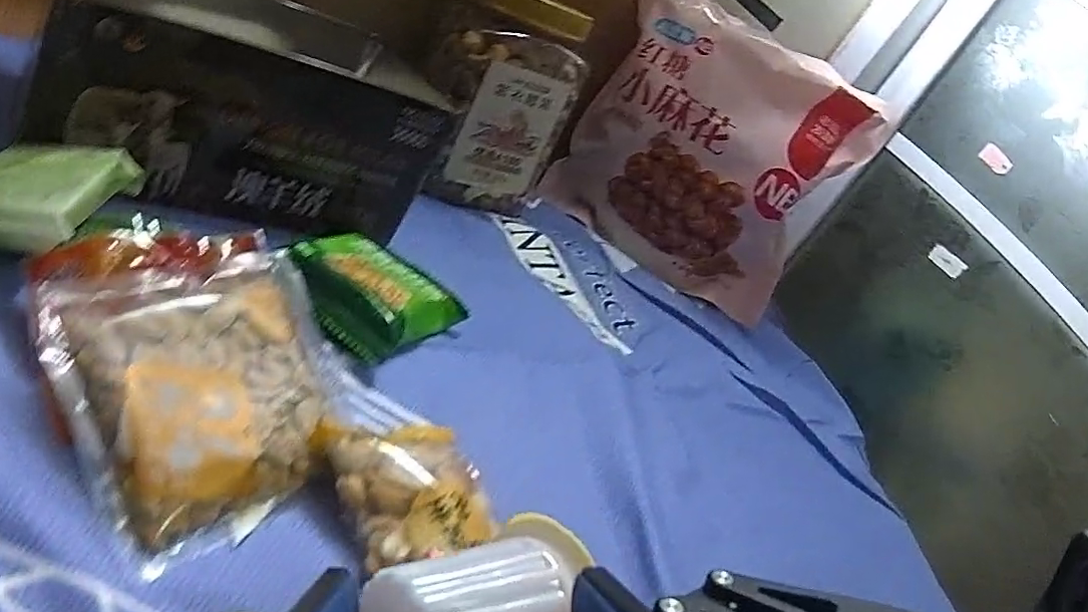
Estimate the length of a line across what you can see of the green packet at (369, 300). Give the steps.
True size: about 6.7 cm
Opposite edges: (290, 248), (424, 337)
Size in pixels = sqrt((424 - 290)^2 + (337 - 248)^2) = 161 px
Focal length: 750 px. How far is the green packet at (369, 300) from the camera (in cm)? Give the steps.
Depth = focal length * true size / size in pixels = 750 * 6.7 / 161 = 31.2 cm
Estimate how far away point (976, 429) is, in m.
0.579
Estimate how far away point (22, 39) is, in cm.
33.2
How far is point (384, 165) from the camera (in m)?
0.340
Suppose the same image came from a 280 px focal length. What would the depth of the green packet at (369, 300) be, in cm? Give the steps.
Depth = focal length * true size / size in pixels = 280 * 6.7 / 161 = 11.7 cm
